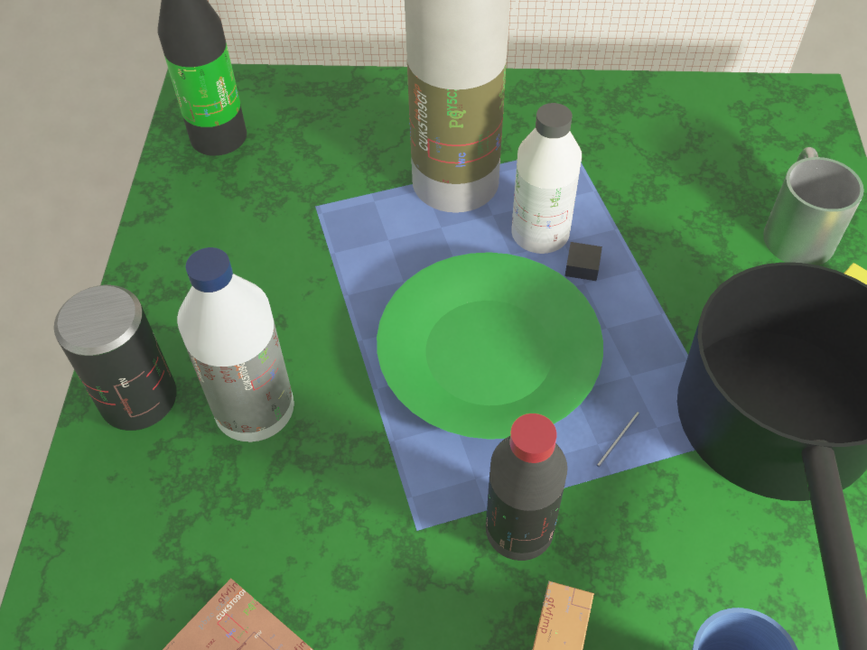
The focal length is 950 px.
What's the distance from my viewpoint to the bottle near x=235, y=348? ~68.5 centimetres
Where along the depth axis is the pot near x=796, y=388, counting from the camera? ~81.0 centimetres
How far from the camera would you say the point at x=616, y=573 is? ~72.2 centimetres
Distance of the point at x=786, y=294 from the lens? ~80.2 centimetres
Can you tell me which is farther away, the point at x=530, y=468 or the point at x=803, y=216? the point at x=803, y=216
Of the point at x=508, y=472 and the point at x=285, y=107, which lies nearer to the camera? the point at x=508, y=472
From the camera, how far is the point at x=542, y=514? ~66.4 centimetres
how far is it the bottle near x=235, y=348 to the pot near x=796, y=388 ~47.1 centimetres
